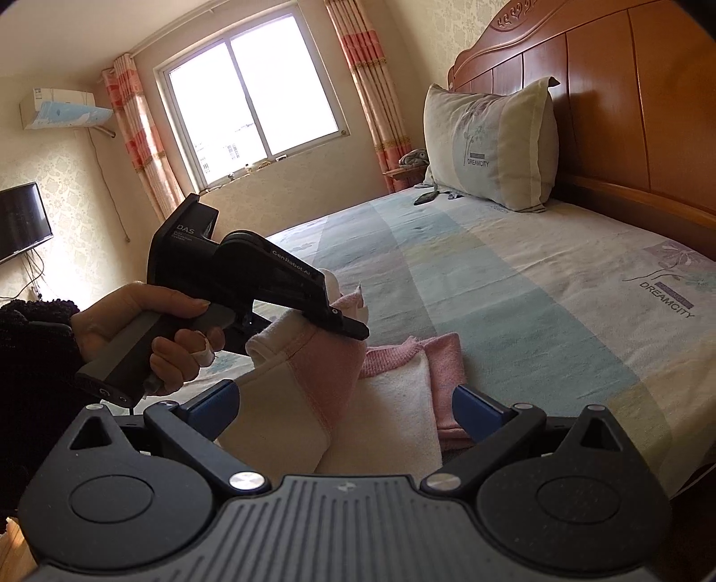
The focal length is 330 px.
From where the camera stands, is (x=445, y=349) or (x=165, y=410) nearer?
(x=165, y=410)

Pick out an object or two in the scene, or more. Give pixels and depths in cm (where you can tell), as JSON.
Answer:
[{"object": "pillow", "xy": [487, 143], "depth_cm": 75.7}, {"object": "TV", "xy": [22, 220]}, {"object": "sweater", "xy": [402, 403], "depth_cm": 32.5}, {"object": "wooden headboard", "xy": [627, 112]}]

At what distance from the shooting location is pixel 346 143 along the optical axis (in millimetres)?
2460

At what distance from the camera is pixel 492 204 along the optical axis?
87.7 centimetres

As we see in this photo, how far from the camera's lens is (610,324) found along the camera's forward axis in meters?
0.305

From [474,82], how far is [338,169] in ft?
5.011

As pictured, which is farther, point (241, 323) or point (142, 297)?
point (241, 323)

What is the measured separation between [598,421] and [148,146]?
10.306 feet

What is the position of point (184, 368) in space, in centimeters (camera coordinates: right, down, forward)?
(-10.5, 3.9, 19.6)

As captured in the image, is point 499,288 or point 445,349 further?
point 499,288

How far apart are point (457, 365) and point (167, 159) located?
3.063 m

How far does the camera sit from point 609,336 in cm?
29.1

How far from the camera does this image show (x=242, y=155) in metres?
2.580

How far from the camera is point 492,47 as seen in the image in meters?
0.901

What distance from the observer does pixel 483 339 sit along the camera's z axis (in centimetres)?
39.1

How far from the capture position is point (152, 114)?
2.297 metres

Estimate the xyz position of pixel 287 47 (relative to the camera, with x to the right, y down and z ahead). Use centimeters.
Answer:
(-50.1, -220.6, 217.3)

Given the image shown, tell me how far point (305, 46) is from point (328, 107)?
2.064 feet
